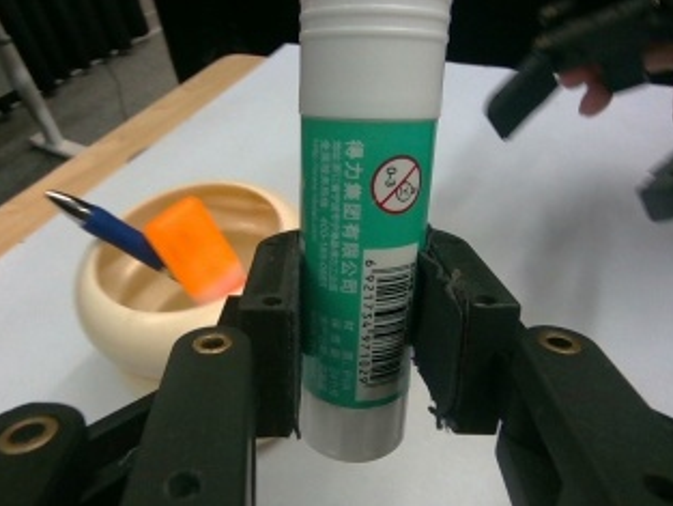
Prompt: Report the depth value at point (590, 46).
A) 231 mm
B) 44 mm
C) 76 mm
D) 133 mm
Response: A)

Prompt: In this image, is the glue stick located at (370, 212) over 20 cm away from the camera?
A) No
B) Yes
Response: A)

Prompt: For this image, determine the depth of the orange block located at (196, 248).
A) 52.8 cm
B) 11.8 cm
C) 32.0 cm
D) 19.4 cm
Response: D)

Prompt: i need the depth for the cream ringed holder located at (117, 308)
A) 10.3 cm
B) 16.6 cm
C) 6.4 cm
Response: B)

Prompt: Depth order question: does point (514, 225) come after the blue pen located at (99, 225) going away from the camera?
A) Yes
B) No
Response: A)

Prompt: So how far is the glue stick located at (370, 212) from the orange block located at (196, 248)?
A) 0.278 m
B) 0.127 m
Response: B)

